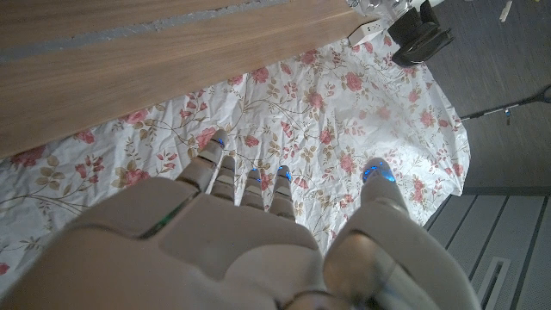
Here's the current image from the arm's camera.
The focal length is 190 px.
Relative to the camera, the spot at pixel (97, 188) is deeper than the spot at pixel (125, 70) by 0.107 metres.
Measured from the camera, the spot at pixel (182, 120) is 0.524 metres away.
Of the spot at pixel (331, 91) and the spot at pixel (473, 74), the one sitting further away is the spot at pixel (473, 74).
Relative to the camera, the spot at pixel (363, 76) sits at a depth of 0.776 metres.
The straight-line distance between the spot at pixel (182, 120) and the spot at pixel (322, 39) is 0.533 metres.
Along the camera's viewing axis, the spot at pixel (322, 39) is 0.678 metres out.
